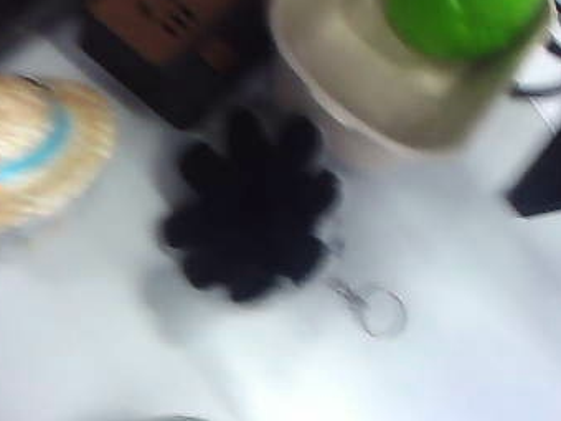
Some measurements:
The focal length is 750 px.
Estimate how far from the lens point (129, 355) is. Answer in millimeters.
316 millimeters from the camera.
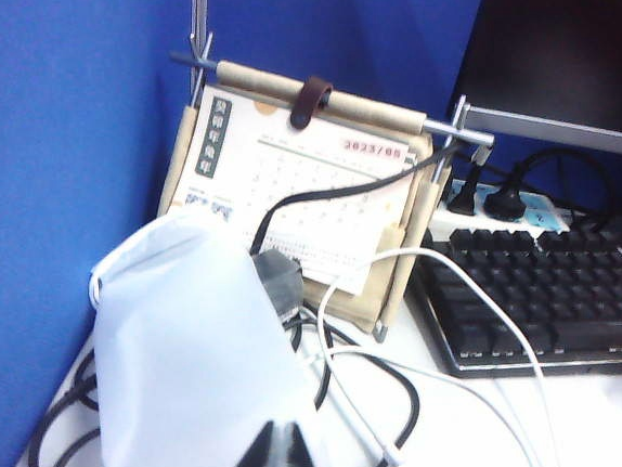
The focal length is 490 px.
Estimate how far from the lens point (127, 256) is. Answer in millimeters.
328 millimeters from the camera.
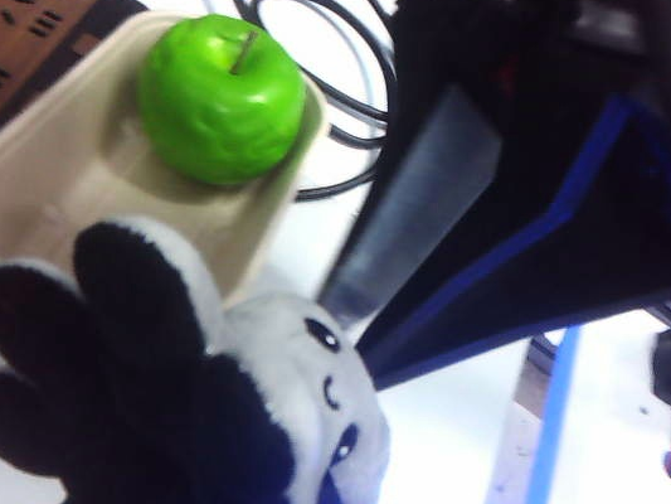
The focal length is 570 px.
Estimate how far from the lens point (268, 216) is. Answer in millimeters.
267 millimeters from the camera.
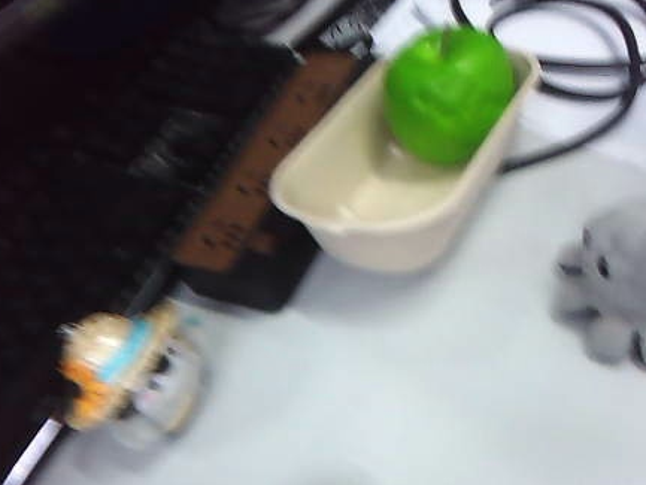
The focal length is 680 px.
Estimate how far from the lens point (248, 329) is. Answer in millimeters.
400 millimeters from the camera.
